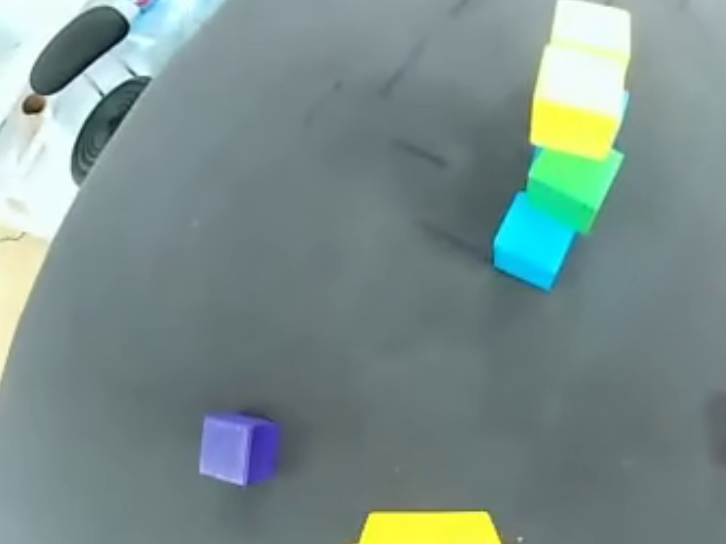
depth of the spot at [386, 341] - 22.4 cm.
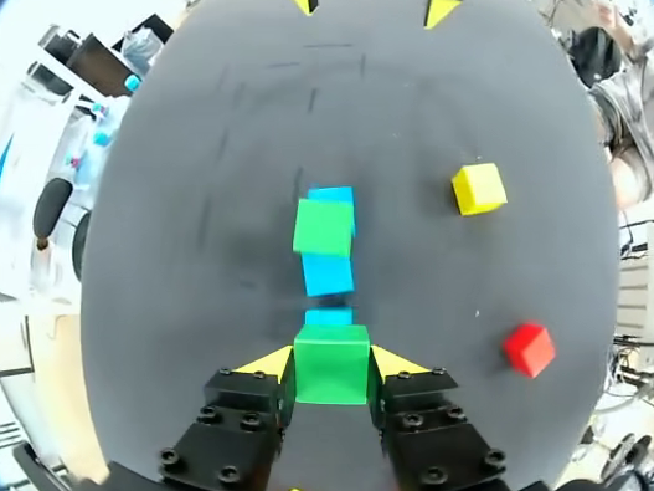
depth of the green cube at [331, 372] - 9.9 cm.
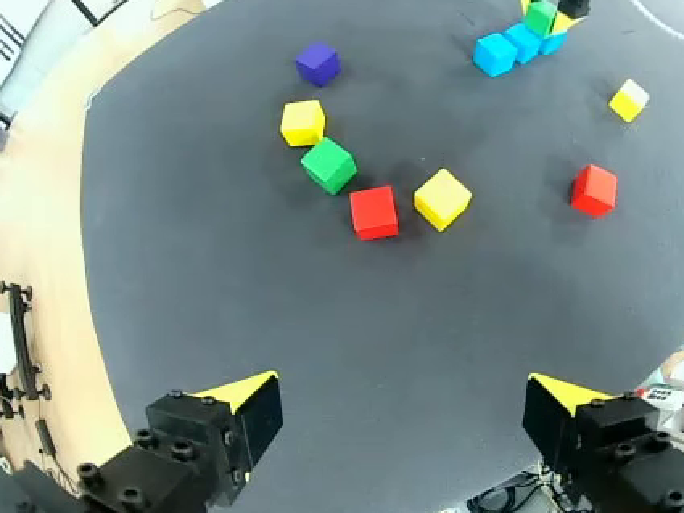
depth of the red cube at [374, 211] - 24.0 cm.
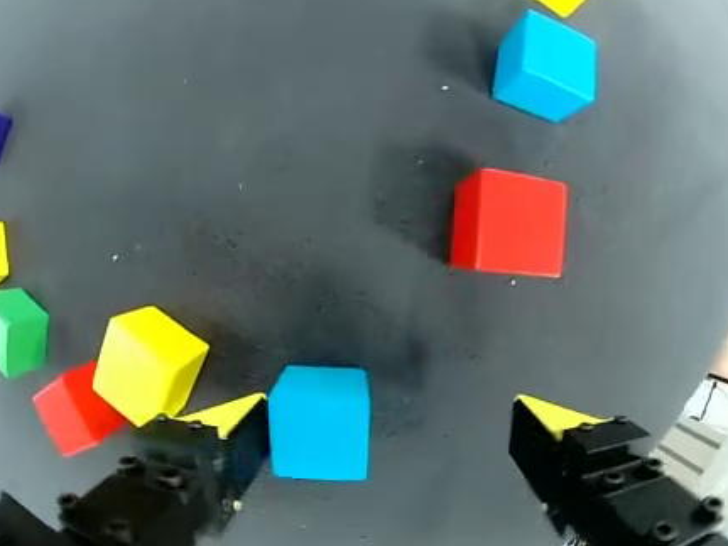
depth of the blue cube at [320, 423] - 9.7 cm.
